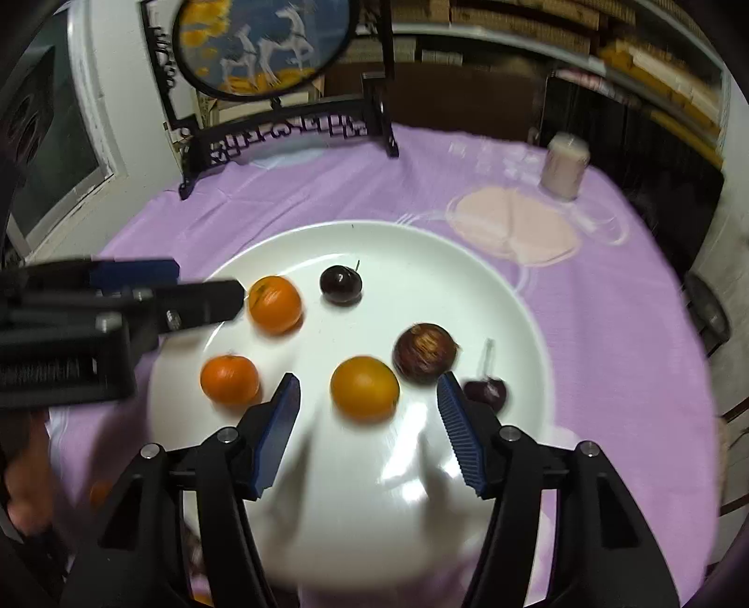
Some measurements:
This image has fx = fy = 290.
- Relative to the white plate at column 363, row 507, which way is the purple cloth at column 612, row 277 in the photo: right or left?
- Right
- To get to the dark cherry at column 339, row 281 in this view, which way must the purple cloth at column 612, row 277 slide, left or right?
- Left
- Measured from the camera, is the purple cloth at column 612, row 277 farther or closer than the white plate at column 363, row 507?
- Farther
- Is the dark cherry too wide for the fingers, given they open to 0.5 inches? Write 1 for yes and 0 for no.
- 1
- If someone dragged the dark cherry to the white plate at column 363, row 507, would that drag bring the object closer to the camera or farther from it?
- Closer
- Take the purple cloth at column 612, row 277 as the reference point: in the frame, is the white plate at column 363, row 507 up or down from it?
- Down
